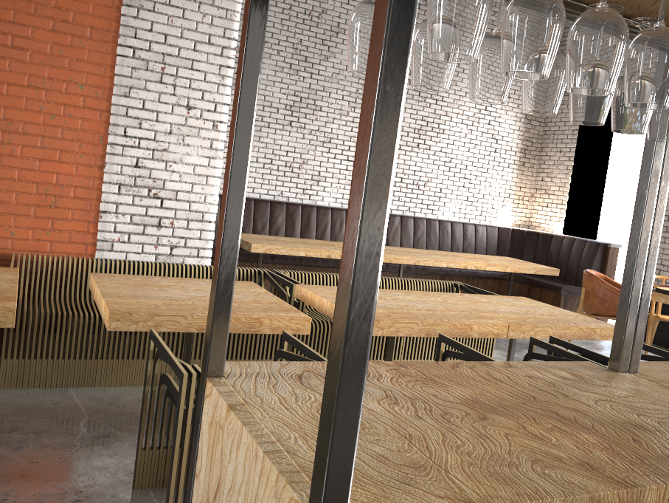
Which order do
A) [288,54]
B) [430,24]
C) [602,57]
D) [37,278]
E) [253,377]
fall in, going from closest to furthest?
[430,24]
[602,57]
[253,377]
[37,278]
[288,54]

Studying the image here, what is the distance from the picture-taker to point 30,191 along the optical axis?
176 inches

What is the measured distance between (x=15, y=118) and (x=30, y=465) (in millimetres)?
2388

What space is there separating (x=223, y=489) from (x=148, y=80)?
3.99 meters

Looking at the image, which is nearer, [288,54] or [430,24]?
[430,24]

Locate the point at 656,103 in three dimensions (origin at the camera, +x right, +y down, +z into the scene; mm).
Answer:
(580, -266, 1165)

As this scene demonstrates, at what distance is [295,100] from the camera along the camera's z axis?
29.0 ft

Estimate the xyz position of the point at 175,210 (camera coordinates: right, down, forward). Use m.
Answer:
(-1.18, -0.30, 4.86)

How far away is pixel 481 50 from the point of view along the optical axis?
4.43ft

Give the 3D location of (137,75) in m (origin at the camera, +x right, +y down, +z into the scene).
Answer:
(-1.39, -1.24, 4.60)

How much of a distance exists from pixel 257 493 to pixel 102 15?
4.25 metres

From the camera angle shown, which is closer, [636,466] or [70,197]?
[636,466]

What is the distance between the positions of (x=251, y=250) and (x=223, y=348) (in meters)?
5.28

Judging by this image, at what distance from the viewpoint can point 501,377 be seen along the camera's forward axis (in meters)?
1.63

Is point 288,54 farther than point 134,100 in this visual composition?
Yes

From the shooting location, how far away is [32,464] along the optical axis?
3.06 m

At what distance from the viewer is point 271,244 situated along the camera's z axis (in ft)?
22.2

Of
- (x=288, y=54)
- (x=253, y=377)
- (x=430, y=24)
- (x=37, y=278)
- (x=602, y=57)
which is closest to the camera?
(x=430, y=24)

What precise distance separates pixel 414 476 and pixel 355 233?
428mm

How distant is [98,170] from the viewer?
4617 millimetres

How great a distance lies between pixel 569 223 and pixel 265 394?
32.0 ft

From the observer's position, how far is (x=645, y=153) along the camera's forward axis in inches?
71.1

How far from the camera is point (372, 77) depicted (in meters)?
0.78
